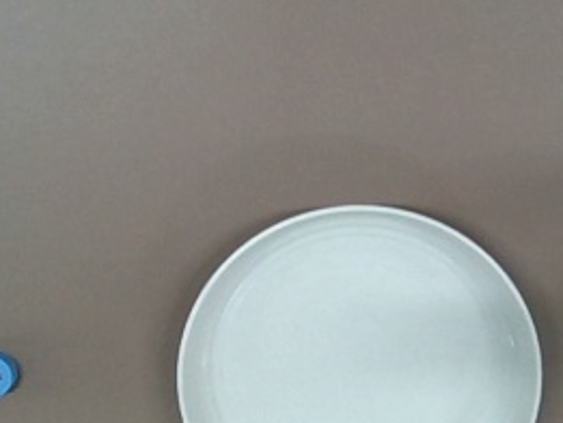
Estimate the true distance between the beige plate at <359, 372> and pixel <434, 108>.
15.5 cm.
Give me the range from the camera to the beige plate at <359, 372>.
47.6 cm.
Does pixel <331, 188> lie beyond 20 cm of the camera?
Yep.
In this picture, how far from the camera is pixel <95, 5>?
45.0 cm.
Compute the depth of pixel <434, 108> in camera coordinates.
44.7 cm.
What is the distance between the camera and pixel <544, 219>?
45.5 cm.
